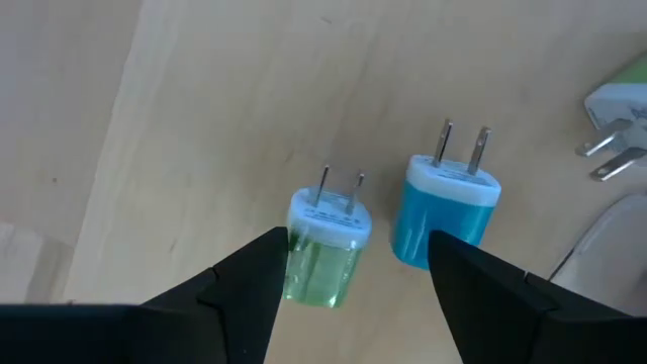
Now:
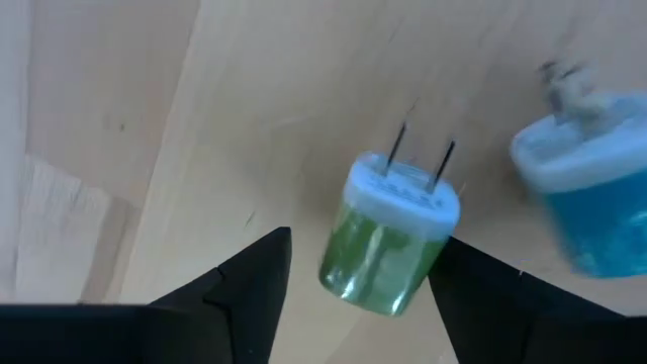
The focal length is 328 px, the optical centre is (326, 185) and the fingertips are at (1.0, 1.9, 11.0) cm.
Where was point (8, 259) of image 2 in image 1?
out of view
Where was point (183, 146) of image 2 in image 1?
[111, 191]
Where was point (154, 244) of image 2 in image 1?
[88, 277]
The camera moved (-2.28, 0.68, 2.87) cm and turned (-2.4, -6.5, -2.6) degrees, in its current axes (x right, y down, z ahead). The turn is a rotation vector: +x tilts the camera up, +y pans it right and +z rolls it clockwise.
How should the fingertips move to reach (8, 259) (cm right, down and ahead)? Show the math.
In image 1: out of view, so can't triangulate
Depth: about 14.3 cm
Right of the camera: about -14.0 cm
Down from the camera: about 3.3 cm
From the fingertips = (right, down, depth) - fingertips = (-14.0, 3.3, 14.3) - (1.0, 1.9, 11.0) = (-15.0, 1.4, 3.3) cm
Between the fingers? no
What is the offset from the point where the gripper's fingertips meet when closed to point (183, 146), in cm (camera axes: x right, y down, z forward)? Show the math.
In image 1: (111, 191)
Lens distortion: small
Corrected for the turn = (111, 191) rotated by (2.4, 6.5, 2.6) degrees = (161, 169)
Parallax in y = 169 - 146 = 23 px
Pixels from centre = 169 - 185 = -16 px
Depth = (focal length * move down - pixels from centre * move ahead) / parallax = (328 * 0.68 - (-16) * 2.87) / 23 = (223.04 - (-45.92)) / 23 = 268.96 / 23 = 11.7 cm
Right of the camera = (x - centre x) * depth / focal length = (183 - 326) * 11.7 / 328 = -5.1 cm
Down from the camera = (y - centre y) * depth / focal length = (146 - 185) * 11.7 / 328 = -1.4 cm
From the fingertips = (right, down, depth) - fingertips = (-5.1, -1.4, 11.7) - (1.0, 1.9, 11.0) = (-6.1, -3.3, 0.7) cm
Between the fingers? no
